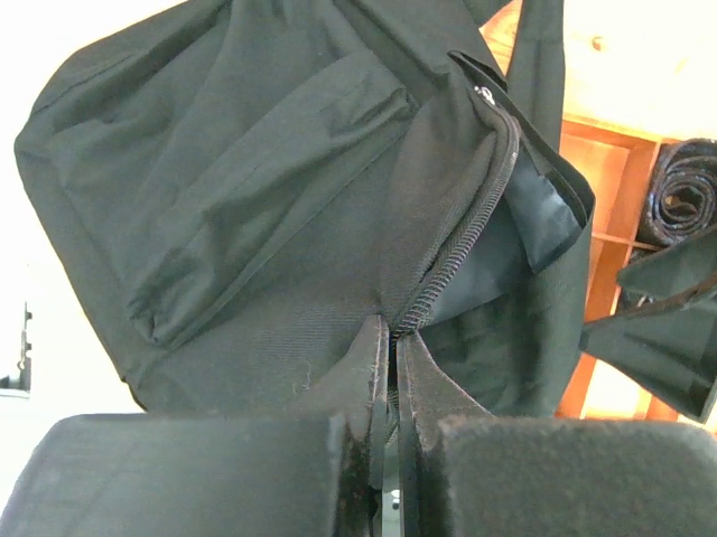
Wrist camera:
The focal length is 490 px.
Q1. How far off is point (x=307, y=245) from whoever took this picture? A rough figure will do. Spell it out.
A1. Three hundred sixty-six millimetres

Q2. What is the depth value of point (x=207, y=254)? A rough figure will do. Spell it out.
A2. Three hundred sixty-eight millimetres

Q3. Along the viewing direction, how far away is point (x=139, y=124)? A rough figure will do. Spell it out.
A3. Four hundred five millimetres

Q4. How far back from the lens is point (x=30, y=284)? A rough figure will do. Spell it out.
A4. Four hundred fifty-three millimetres

